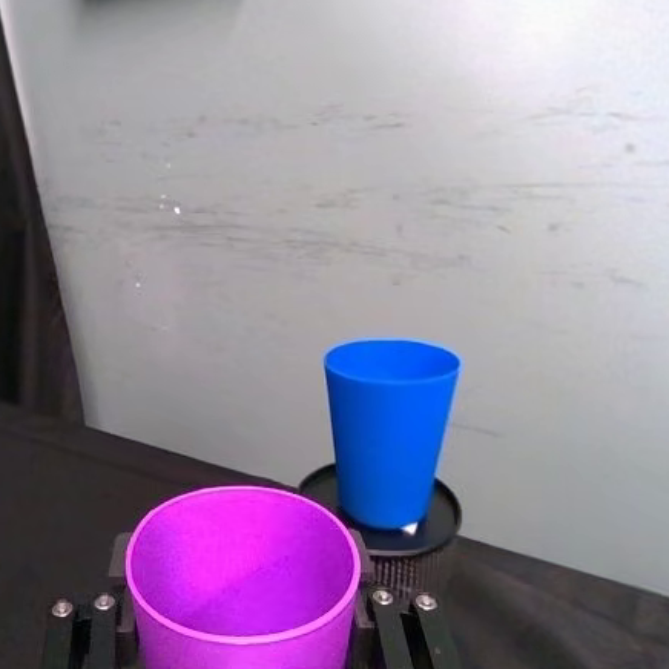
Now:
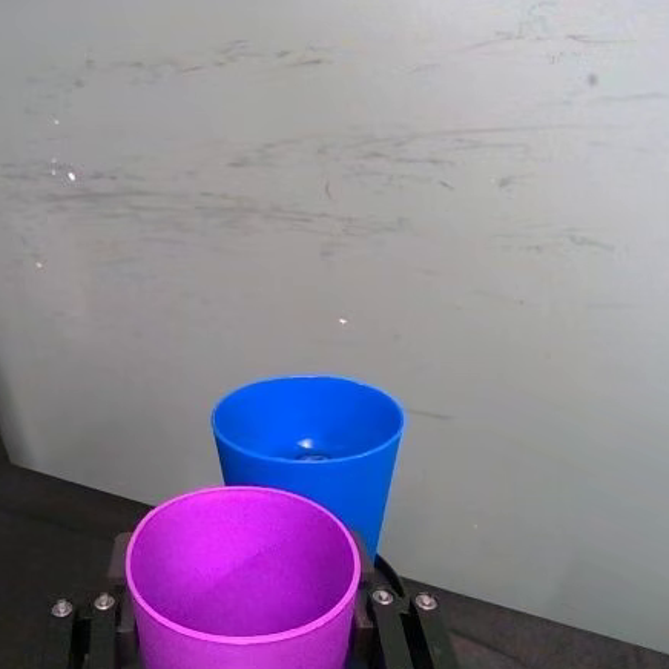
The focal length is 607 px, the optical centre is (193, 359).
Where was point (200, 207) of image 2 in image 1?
[287, 241]
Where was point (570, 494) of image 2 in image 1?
[609, 510]
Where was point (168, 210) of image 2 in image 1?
[258, 242]
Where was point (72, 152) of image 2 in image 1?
[180, 190]
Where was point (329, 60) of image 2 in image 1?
[407, 124]
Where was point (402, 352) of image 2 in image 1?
hidden
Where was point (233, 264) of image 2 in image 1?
[313, 290]
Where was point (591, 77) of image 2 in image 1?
[629, 146]
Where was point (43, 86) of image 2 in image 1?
[161, 135]
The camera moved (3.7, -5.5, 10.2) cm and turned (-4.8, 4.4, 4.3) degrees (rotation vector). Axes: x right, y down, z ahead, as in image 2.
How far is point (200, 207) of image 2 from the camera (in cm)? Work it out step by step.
In image 1: (287, 241)
Lens distortion: small
Without the rotation = (287, 241) rotated by (4.8, -4.4, -4.3) degrees = (230, 183)
Disparity in x = 230 - 200 = 30 px
Pixels from centre = 230 - 193 = 37 px
Depth = (focal length * move right - pixels from centre * move ahead) / disparity = (607 * 3.7 - 37 * 10.2) / 30 = (2245.9 - 377.4) / 30 = 1868.5 / 30 = 62.3 cm
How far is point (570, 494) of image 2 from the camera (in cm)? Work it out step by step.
In image 1: (609, 510)
Lens distortion: small
Without the rotation = (609, 510) rotated by (4.8, -4.4, -4.3) degrees = (546, 423)
Disparity in y = 423 - 494 = -71 px
Pixels from centre = 423 - 359 = 64 px
Depth = (focal length * move down - pixels from centre * move ahead) / disparity = (607 * (-5.5) - 64 * 10.2) / (-71) = (-3338.5 - 652.8) / (-71) = -3991.3 / (-71) = 56.2 cm
